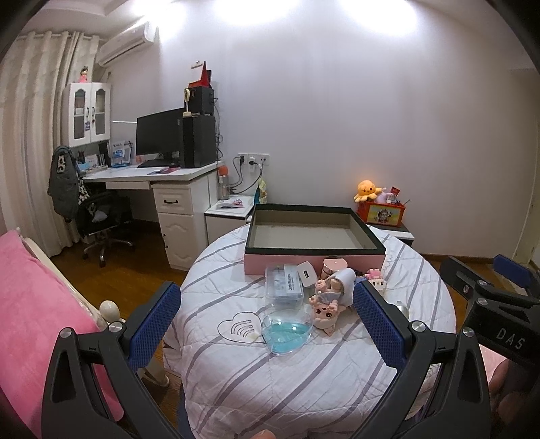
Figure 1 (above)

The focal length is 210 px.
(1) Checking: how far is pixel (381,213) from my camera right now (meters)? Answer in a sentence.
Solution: From the look of it, pixel (381,213) is 1.3 meters from the camera.
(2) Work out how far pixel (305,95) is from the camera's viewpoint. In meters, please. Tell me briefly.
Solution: The range from the camera to pixel (305,95) is 1.3 meters.
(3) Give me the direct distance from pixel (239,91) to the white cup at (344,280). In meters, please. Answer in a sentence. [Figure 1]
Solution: The direct distance between pixel (239,91) and the white cup at (344,280) works out to 1.6 meters.
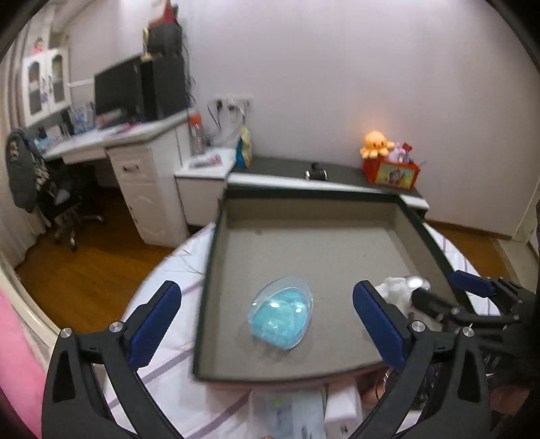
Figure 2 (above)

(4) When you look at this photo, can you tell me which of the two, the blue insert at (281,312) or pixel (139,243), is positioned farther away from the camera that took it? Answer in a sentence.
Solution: Comparing the blue insert at (281,312) with pixel (139,243), the object at greater depth is pixel (139,243).
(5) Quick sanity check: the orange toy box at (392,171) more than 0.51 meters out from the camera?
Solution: yes
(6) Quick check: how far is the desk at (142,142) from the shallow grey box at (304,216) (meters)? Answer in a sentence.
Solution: In the real scene, the desk at (142,142) and the shallow grey box at (304,216) are separated by 0.9 meters, point to point.
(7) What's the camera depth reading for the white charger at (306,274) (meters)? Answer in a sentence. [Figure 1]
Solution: Seen from the camera, the white charger at (306,274) lies at a depth of 0.3 meters.
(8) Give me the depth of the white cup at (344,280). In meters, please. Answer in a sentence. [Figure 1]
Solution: From the lens, the white cup at (344,280) is about 0.3 meters away.
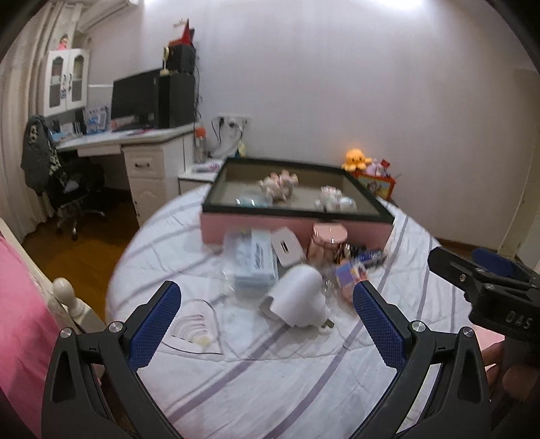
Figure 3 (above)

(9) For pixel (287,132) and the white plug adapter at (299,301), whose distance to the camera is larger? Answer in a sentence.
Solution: Of pixel (287,132) and the white plug adapter at (299,301), the one with the larger depth is pixel (287,132).
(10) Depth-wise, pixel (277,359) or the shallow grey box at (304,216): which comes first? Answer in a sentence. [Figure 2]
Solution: For pixel (277,359) versus the shallow grey box at (304,216), closer to the camera is pixel (277,359).
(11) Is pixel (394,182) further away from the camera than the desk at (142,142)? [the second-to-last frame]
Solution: yes
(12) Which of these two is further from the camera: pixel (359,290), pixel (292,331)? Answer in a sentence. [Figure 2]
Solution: Between pixel (292,331) and pixel (359,290), the one that lies farther from the camera is pixel (292,331).
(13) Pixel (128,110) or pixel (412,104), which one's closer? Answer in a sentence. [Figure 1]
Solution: Comparing pixel (412,104) and pixel (128,110), the smaller distance from the camera belongs to pixel (412,104).
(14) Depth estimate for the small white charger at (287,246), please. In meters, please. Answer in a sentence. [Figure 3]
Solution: The estimated depth of the small white charger at (287,246) from the camera is 0.2 meters.
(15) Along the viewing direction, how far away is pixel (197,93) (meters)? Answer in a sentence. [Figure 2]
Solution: The distance from the camera to pixel (197,93) comes out to 1.1 meters.
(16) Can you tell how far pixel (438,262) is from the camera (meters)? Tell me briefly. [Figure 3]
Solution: From the lens, pixel (438,262) is about 0.1 meters away.
